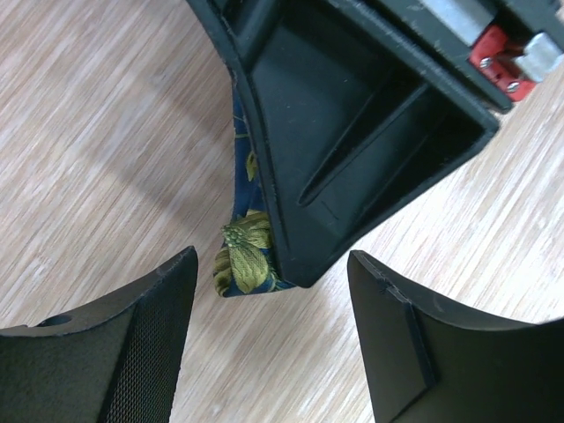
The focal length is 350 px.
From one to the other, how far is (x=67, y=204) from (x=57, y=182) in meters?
0.011

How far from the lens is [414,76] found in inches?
3.09

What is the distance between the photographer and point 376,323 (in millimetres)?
109

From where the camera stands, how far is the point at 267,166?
9.5cm

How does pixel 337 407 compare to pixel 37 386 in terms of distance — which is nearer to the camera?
pixel 37 386

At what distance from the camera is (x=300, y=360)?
0.176m

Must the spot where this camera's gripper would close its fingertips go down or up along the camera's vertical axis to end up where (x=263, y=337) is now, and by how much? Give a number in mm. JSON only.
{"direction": "down", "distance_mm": 45}

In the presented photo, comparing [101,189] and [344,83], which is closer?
[344,83]

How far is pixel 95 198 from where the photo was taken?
0.165 meters

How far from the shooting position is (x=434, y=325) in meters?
0.070

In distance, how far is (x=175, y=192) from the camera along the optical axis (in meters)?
0.169

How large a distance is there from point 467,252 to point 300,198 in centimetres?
13.0

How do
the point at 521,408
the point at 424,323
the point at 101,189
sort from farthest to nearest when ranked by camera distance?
the point at 101,189, the point at 424,323, the point at 521,408

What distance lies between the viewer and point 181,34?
0.170 m

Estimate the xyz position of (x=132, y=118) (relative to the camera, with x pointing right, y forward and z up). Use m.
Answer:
(-0.073, 0.167, 0.046)

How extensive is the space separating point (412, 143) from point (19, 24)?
0.186m

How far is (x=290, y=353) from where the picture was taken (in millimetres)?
176

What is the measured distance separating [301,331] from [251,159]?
0.091 meters

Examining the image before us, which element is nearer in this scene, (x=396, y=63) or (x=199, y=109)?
(x=396, y=63)

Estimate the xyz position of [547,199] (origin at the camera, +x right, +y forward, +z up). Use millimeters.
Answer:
(151, 195, 8)

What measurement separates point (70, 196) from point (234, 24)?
13.3cm

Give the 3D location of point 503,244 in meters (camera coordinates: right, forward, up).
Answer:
(0.123, 0.191, -0.017)

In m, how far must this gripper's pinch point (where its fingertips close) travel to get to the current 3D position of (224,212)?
0.039

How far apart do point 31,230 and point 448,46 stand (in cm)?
18.2

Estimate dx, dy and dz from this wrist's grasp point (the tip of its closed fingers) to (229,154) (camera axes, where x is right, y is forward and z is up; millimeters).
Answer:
(-23, 24, 48)

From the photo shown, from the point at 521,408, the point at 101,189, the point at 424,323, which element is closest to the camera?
the point at 521,408

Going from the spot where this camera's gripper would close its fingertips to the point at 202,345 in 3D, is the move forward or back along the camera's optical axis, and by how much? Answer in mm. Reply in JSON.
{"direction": "forward", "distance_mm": 21}
